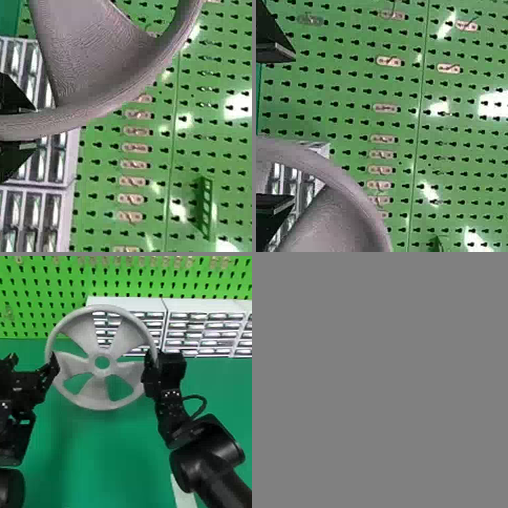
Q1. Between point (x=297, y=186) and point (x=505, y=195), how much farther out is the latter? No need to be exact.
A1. Around 20 cm.

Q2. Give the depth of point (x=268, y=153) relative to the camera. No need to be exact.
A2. Around 17 cm.

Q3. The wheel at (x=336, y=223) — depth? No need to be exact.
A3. Around 19 cm.

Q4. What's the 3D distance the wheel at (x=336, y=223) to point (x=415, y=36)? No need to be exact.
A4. Around 65 cm.

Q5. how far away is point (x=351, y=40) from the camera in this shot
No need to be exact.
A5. Around 70 cm.

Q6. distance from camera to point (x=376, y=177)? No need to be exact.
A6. Around 73 cm.

